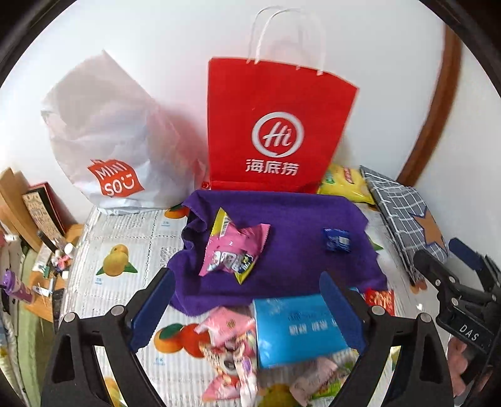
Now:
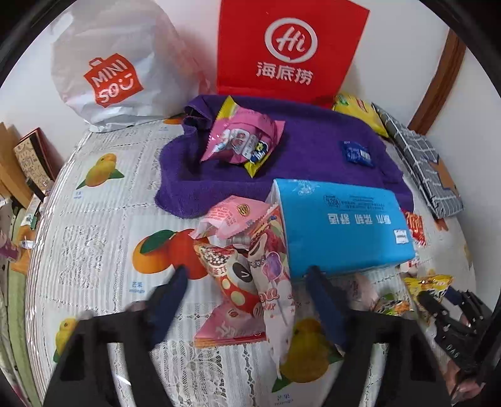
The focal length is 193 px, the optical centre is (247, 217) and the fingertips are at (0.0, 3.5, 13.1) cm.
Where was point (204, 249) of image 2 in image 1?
[206, 349]
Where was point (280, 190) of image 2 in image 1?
[256, 310]
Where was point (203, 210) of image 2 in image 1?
[203, 313]
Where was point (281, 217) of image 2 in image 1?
[255, 331]
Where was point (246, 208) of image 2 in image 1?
[232, 322]
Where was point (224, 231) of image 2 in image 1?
[218, 338]
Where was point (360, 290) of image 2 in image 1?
[318, 366]
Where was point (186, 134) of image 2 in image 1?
[186, 249]
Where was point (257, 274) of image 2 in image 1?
[238, 367]
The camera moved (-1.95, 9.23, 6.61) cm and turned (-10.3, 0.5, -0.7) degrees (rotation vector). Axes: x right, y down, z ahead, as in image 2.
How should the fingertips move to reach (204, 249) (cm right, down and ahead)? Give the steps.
Match in image 1: (206, 349)
Lens distortion: too large to triangulate
Depth ≈ 13.7 cm
Right of the camera = (x - centre x) · depth / focal length = (204 - 247) · 13.7 / 193 = -3.1 cm
Down from the camera = (y - centre y) · depth / focal length = (249 - 217) · 13.7 / 193 = 2.3 cm
Offset = (right, down, depth) - fingertips = (-3.1, 2.3, 13.7) - (0.0, 3.5, 13.1) = (-3.1, -1.2, 0.6) cm
Would the fingertips close on that exact spot? maybe
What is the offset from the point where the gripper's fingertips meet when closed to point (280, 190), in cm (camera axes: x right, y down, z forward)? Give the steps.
Match in image 1: (256, 310)
Lens distortion: too large to triangulate
Depth ≈ 15.7 cm
Right of the camera = (x - centre x) · depth / focal length = (280 - 247) · 15.7 / 193 = 2.7 cm
Down from the camera = (y - centre y) · depth / focal length = (190 - 217) · 15.7 / 193 = -2.2 cm
Offset = (right, down, depth) - fingertips = (2.7, -2.2, 15.7) - (0.0, 3.5, 13.1) = (2.7, -5.7, 2.6) cm
Would the fingertips close on that exact spot? no
